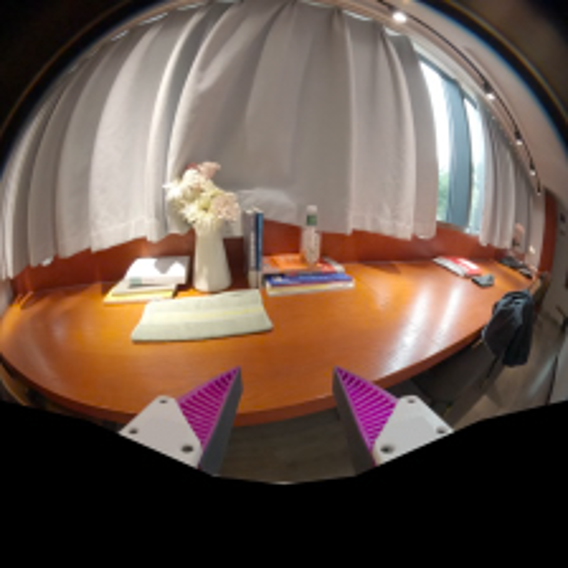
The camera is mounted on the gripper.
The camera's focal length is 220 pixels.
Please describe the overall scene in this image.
A curved wooden desk stands in front of long, light grey curtains, with part of a window visible on the right. On the desk are a vase of pale flowers, several books, a bottle and a flat, folded cloth. Two gripper fingers with magenta ribbed inner surfaces extend into the foreground.
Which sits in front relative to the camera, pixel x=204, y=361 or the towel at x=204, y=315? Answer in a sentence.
Between pixel x=204, y=361 and the towel at x=204, y=315, the one more in the foreground is pixel x=204, y=361.
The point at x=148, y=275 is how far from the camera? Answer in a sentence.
The point at x=148, y=275 lies at roughly 62.8 centimetres from the camera.
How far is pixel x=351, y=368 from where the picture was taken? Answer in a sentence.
The z-distance from the camera to pixel x=351, y=368 is 40.2 centimetres.
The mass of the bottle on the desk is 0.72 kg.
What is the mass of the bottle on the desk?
The mass of the bottle is 0.72 kg.
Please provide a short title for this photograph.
Curved Wooden Desk by Curtained Windows
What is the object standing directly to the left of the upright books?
It is a white vase holding pale flowers.
